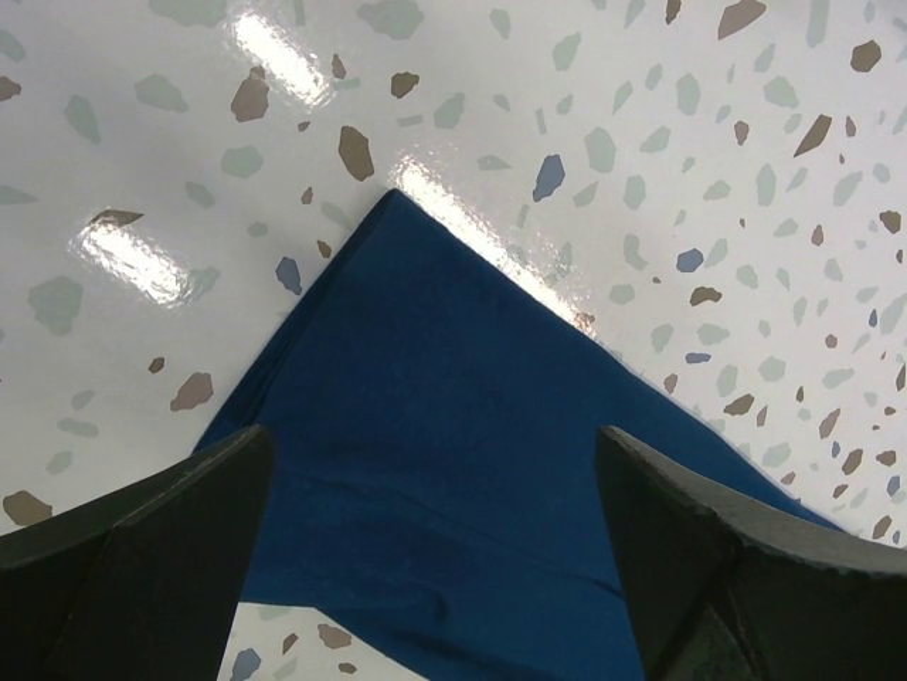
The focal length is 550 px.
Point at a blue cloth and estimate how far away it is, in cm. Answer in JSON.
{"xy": [432, 407], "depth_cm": 25.5}
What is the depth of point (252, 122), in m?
0.21
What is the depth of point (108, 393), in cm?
21.7
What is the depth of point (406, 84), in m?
0.22
